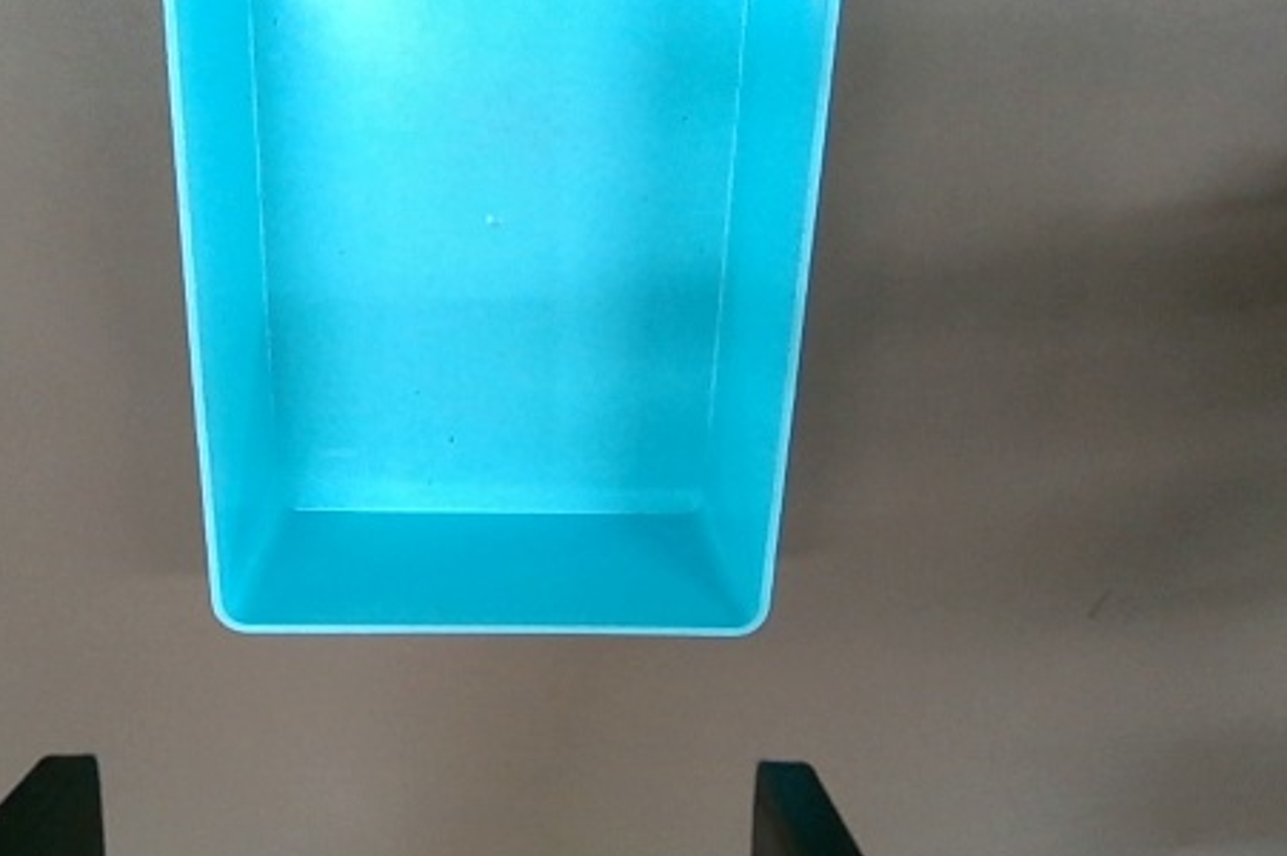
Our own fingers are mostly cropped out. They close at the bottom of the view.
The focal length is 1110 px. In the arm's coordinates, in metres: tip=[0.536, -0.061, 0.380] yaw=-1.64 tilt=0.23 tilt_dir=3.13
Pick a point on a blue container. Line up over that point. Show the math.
Blue container: pixel (503, 64)
Going straight down, the gripper lands at: (462, 281)
Gap right in the image ≈ 0.021 m
Gap up in the image ≈ 0.101 m
Image right, in the arm's axes = (cos(yaw), sin(yaw)) = (cos(-1.64), sin(-1.64)) = (-0.069, -0.998)
Image up, in the arm's axes = (-sin(yaw), cos(yaw)) = (0.998, -0.069)
Move = gap right · image right + gap up · image up = 0.021 · (-0.069, -0.998) + 0.101 · (0.998, -0.069) = (0.099, -0.028) m
Goal = tip + move = (0.536, -0.061) + (0.099, -0.028) = (0.635, -0.089) m
Length of the move = √(0.099² + (-0.028)²) = 0.103 m
Lined up to begin with (within 0.02 m)? 0.103 ≥ 0.02, so no
